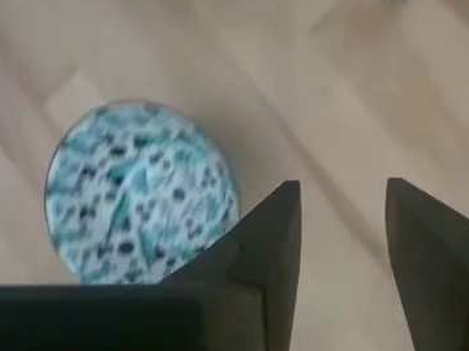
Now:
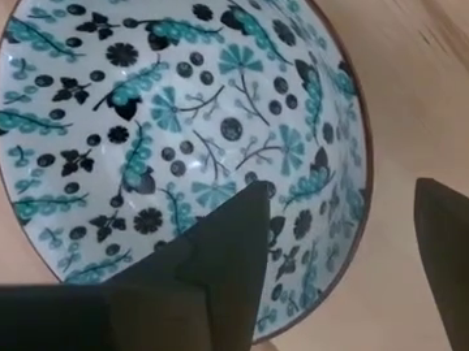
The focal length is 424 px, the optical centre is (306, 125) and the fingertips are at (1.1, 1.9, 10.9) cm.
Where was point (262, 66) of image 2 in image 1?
[198, 161]
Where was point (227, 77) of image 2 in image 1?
[178, 165]
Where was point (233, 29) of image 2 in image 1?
[183, 141]
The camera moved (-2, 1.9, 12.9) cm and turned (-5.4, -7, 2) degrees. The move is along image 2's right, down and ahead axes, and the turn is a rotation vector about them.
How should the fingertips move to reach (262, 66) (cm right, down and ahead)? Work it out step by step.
Same point in image 1: (198, 161)
Lens distortion: small
Corrected for the turn = (198, 161) rotated by (5.4, 7, -2) degrees = (253, 123)
Disparity in y = 123 - 66 = 57 px
Pixels from centre = 123 - 125 = -2 px
Depth = (focal length × move down - pixels from centre × move ahead) / disparity = (424 × 1.9 - (-2) × 12.9) / 57 = (805.6 - (-25.8)) / 57 = 831.4 / 57 = 14.6 cm
Right of the camera = (x - centre x) × depth / focal length = (262 - 306) × 14.6 / 424 = -1.5 cm
Down from the camera = (y - centre y) × depth / focal length = (66 - 125) × 14.6 / 424 = -2.0 cm
From the fingertips = (right, down, depth) - fingertips = (-1.5, -2.0, 14.6) - (1.1, 1.9, 10.9) = (-2.6, -3.9, 3.7) cm
Would the fingertips close on that exact spot? no
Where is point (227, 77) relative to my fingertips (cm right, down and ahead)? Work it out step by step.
Same point in image 1: (178, 165)
Lens distortion: small
Corrected for the turn = (178, 165) rotated by (5.4, 7, -2) degrees = (234, 128)
Disparity in y = 128 - 77 = 51 px
Pixels from centre = 128 - 125 = 3 px
Depth = (focal length × move down - pixels from centre × move ahead) / disparity = (424 × 1.9 - 3 × 12.9) / 51 = (805.6 - 38.7) / 51 = 766.9 / 51 = 15.0 cm
Right of the camera = (x - centre x) × depth / focal length = (227 - 306) × 15.0 / 424 = -2.8 cm
Down from the camera = (y - centre y) × depth / focal length = (77 - 125) × 15.0 / 424 = -1.7 cm
From the fingertips = (right, down, depth) - fingertips = (-2.8, -1.7, 15.0) - (1.1, 1.9, 10.9) = (-3.9, -3.6, 4.1) cm
Would the fingertips close on that exact spot? no
